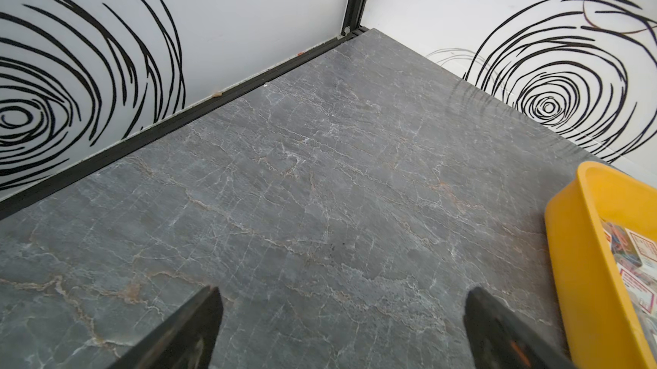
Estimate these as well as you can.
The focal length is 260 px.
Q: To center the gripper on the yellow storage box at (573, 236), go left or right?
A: Should be right.
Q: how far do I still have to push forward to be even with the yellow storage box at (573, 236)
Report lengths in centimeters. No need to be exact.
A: Looks like 12 centimeters.
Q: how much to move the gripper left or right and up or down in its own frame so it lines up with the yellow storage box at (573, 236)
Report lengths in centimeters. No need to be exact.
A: Shift 22 centimeters to the right and 9 centimeters down.
